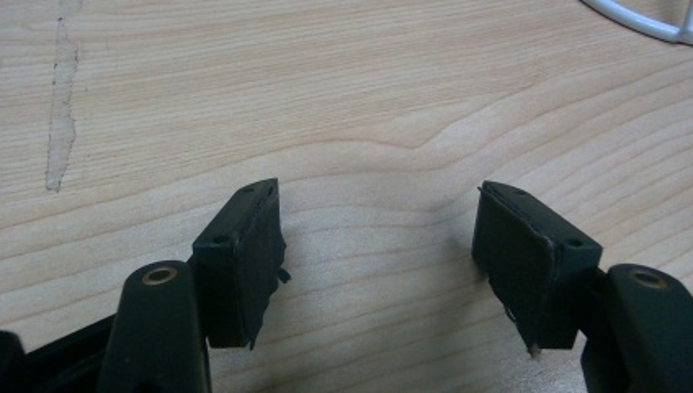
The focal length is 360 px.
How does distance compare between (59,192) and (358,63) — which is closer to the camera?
(59,192)

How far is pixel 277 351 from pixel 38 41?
0.564ft

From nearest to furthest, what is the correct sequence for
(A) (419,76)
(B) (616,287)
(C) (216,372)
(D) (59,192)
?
(B) (616,287) → (C) (216,372) → (D) (59,192) → (A) (419,76)

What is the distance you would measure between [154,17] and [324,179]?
4.75 inches

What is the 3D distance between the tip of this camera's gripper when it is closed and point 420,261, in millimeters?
20

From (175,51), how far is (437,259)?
5.56 inches

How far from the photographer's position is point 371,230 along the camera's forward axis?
12.0 centimetres

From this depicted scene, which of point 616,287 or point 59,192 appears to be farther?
point 59,192

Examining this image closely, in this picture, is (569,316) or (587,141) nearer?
(569,316)

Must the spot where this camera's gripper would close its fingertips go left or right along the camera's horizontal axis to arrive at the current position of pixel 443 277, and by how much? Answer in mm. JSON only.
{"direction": "right", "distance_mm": 21}

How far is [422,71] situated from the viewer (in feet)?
0.511

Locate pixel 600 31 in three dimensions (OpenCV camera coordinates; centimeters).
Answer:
(12.3, -8.0, 17.1)

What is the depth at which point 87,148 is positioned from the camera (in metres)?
0.131

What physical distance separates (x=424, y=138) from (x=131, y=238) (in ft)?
0.358

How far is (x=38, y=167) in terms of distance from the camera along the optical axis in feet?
0.413

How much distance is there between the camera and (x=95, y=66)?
0.150 meters

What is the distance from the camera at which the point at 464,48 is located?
0.163 meters

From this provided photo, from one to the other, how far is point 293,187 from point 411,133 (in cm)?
5.1

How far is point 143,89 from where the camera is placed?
0.146 metres

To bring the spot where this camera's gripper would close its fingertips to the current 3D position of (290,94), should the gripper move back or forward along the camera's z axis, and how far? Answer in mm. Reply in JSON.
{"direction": "forward", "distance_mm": 34}

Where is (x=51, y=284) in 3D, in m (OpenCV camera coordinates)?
(-0.091, 0.027, 0.108)

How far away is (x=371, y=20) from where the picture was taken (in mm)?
171

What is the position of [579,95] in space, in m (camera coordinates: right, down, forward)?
(0.099, -0.043, 0.150)

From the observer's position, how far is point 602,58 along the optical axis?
162 mm

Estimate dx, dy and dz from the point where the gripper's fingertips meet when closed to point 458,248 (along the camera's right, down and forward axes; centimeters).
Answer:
(2.7, 0.9, 0.4)

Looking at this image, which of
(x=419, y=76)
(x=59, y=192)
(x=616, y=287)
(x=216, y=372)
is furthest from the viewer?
(x=419, y=76)

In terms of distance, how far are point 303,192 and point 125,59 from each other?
0.103 metres
